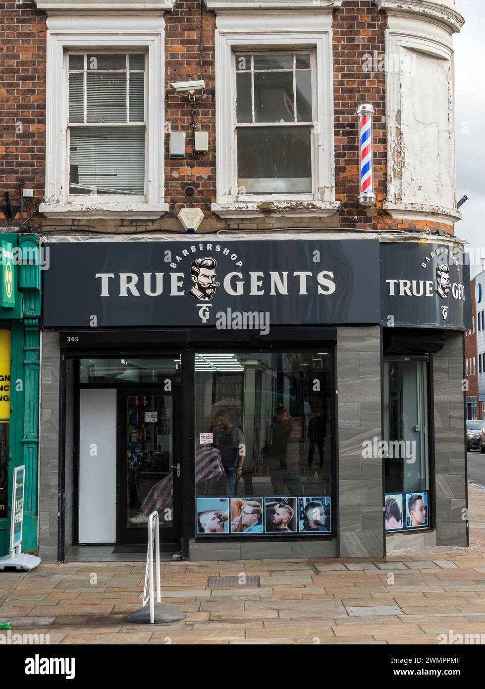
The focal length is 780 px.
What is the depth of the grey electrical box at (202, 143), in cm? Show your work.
Endpoints: (201, 131), (201, 153)
Actual span ≈ 28.6 cm
Span in pixels = 153 - 131 = 22 px
Depth = focal length * actual span / span in pixels = 780 * 28.6 / 22 = 1014.0 cm
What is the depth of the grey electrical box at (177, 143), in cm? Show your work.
Endpoints: (177, 131), (177, 158)
Actual span ≈ 34.2 cm
Span in pixels = 158 - 131 = 27 px
Depth = focal length * actual span / span in pixels = 780 * 34.2 / 27 = 988.0 cm
